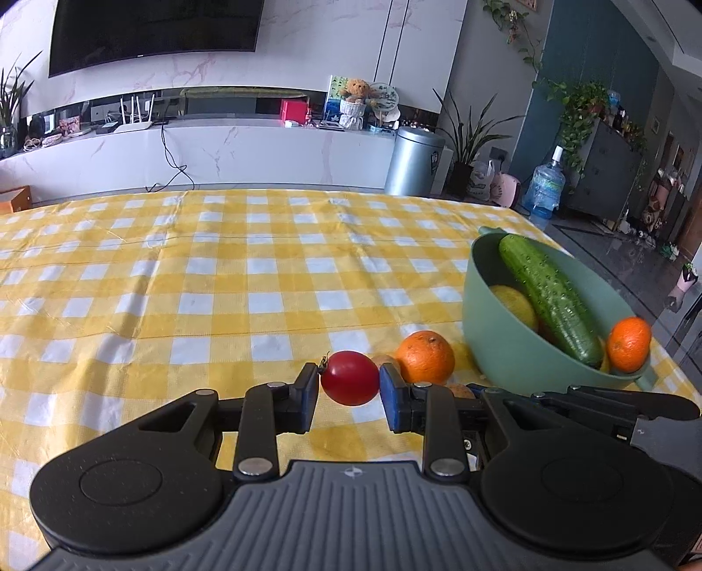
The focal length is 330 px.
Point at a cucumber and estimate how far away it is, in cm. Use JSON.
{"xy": [552, 294], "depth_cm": 22.7}
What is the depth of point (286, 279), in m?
0.314
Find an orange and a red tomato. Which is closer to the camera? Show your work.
Orange: at (425, 355), depth ≈ 22.3 cm
Red tomato: at (349, 377), depth ≈ 15.0 cm
Depths: 15.0 < 22.3
Closer: red tomato
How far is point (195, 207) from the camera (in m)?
0.399
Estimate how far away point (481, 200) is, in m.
2.078
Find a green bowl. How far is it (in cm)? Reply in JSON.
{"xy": [515, 359], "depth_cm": 20.1}
